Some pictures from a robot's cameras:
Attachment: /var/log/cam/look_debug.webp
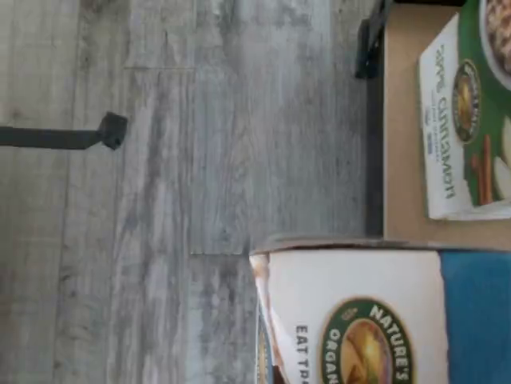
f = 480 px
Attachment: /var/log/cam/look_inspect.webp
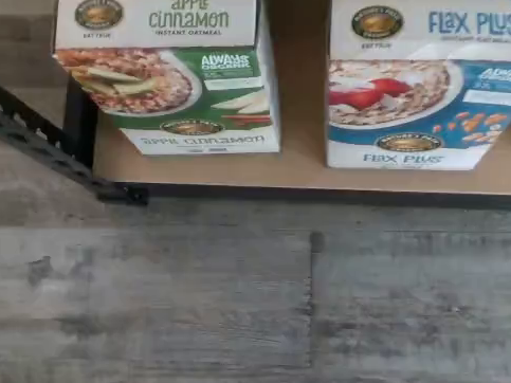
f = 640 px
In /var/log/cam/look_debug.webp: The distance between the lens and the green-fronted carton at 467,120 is 28.5 centimeters.
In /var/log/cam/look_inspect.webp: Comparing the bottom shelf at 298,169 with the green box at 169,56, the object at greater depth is the bottom shelf.
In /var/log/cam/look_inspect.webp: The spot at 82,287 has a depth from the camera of 65.3 centimeters.
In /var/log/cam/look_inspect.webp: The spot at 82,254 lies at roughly 66.1 centimeters from the camera.
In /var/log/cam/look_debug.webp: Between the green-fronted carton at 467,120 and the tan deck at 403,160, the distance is 8.7 centimeters.
